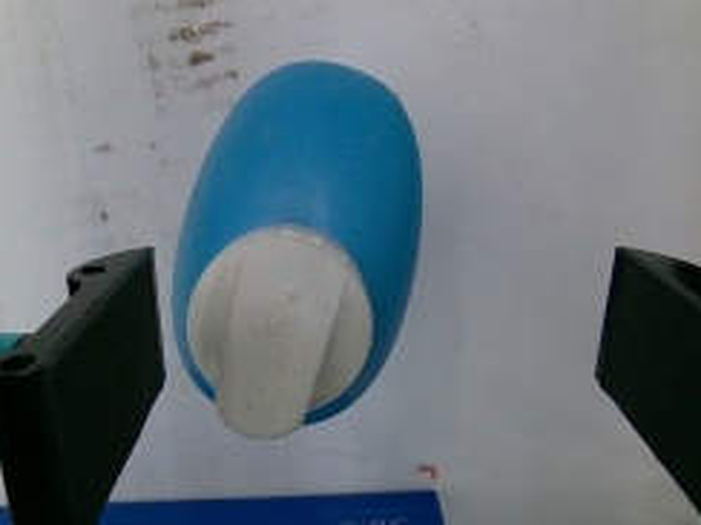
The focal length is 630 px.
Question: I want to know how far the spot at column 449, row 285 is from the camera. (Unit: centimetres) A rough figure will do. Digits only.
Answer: 30

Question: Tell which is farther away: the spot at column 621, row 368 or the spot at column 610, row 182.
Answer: spot at column 610, row 182

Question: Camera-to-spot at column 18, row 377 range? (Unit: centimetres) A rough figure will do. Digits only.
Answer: 7

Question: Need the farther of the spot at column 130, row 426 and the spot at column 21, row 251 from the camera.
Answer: spot at column 21, row 251

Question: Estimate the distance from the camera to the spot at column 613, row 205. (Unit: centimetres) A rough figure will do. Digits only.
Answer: 30

